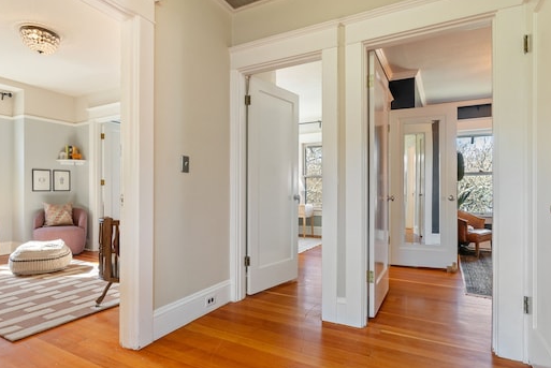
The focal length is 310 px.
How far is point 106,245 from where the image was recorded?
8.47ft

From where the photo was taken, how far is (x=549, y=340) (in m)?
1.46

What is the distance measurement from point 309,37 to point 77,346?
8.93ft

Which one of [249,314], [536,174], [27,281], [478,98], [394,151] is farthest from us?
[478,98]

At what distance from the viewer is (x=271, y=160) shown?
3.18 metres

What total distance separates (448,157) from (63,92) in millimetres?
5975

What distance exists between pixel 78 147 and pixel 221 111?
391cm

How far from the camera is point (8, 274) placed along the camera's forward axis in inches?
144

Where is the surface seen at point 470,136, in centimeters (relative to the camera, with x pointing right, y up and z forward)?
(394, 95, 642)

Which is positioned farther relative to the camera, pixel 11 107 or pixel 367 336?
pixel 11 107

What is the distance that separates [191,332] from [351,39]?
2410 mm

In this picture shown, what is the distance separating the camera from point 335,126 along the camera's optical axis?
2.36m

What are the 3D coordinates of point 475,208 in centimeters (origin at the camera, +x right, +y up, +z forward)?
(402, -50, 638)

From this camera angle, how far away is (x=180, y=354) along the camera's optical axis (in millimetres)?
1864

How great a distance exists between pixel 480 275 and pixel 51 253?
511cm

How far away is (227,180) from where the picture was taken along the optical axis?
2797mm

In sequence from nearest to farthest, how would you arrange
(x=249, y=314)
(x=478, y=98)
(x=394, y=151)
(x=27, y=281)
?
(x=249, y=314)
(x=27, y=281)
(x=394, y=151)
(x=478, y=98)

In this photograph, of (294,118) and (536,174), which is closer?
(536,174)

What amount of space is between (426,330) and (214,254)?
1.70 m

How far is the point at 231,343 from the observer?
2002mm

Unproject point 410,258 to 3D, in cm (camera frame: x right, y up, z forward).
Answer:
(179, -98, 416)

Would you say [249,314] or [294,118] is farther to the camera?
[294,118]

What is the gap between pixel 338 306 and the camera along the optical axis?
2333 millimetres
